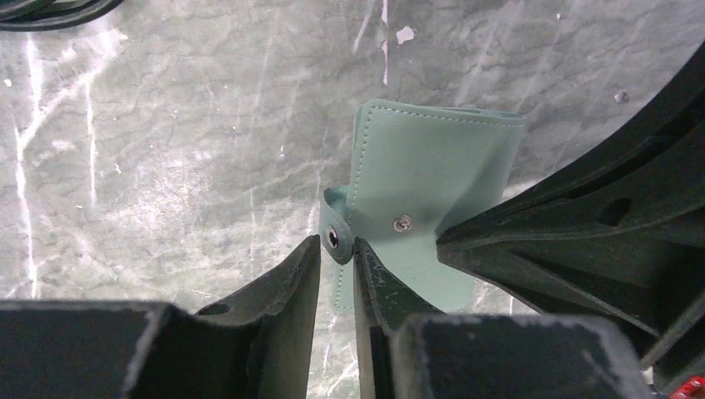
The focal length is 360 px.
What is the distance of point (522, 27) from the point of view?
155 millimetres

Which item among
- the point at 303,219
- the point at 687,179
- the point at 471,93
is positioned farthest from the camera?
the point at 303,219

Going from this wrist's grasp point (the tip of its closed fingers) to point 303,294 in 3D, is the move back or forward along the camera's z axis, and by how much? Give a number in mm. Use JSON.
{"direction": "back", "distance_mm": 48}

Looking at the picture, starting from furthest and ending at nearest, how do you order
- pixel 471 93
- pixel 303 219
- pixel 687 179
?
pixel 303 219, pixel 471 93, pixel 687 179

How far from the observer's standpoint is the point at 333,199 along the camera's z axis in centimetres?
15.6

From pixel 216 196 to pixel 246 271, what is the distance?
0.046m

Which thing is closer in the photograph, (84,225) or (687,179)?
(687,179)

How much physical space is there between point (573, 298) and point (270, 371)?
11.6cm

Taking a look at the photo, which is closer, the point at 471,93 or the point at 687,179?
the point at 687,179

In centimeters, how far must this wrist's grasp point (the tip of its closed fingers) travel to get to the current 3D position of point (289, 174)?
4.6

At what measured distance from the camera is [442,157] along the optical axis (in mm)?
146

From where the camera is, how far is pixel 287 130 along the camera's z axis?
0.164 metres

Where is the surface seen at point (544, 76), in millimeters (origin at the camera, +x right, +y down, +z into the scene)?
(89, -58, 165)

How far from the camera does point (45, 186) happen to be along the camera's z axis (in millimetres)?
165

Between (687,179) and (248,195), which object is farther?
(248,195)

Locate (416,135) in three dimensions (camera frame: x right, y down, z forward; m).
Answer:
(0.025, -0.026, 0.140)

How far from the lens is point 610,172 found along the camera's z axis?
10.4 cm

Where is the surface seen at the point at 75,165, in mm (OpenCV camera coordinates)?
(-126, -16, 162)

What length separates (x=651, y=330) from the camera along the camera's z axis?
10.5cm

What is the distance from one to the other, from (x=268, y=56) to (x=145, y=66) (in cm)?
5.1

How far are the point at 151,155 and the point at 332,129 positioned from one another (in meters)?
0.084

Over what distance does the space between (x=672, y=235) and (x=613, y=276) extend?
0.111 ft

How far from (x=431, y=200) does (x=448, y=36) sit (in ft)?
0.233

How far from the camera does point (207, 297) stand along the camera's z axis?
201 millimetres

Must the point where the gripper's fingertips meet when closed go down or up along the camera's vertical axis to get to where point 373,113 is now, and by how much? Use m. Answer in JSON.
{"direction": "up", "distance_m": 0.051}

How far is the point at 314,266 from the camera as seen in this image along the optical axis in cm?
12.9

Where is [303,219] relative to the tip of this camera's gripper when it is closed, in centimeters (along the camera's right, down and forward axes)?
(-1.8, -0.8, 3.6)
